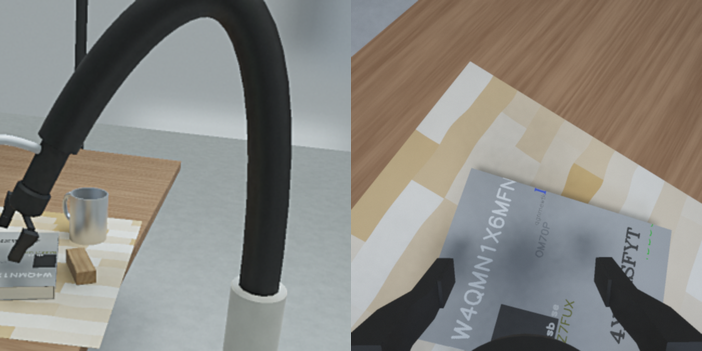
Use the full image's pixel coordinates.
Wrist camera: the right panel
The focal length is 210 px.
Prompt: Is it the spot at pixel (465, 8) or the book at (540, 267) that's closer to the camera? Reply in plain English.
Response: Out of the spot at pixel (465, 8) and the book at (540, 267), closest to the camera is the book at (540, 267).

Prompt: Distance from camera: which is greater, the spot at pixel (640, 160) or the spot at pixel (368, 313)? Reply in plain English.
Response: From the camera's viewpoint, the farther of the spot at pixel (640, 160) and the spot at pixel (368, 313) is the spot at pixel (640, 160).

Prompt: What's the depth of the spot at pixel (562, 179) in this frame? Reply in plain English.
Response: The spot at pixel (562, 179) has a depth from the camera of 0.215 m.

